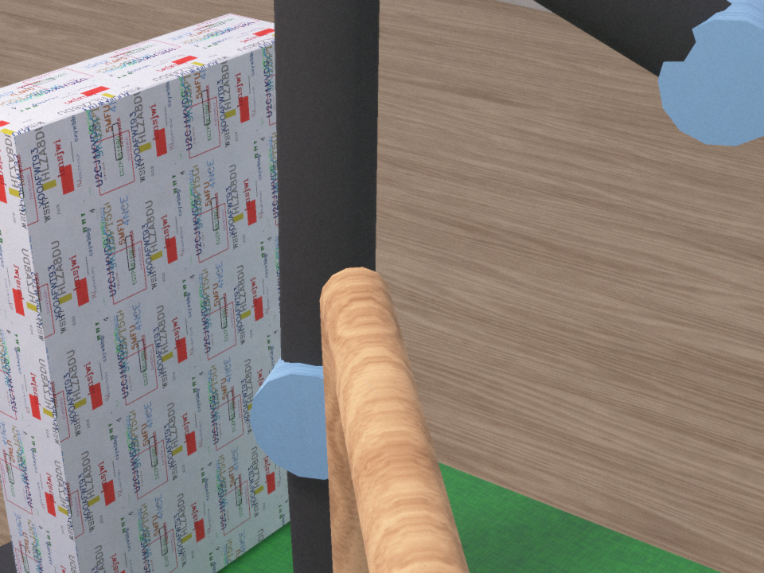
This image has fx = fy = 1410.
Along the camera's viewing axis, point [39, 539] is 0.748 meters out.
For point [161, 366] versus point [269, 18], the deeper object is point [269, 18].
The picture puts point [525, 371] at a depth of 2.268 meters.
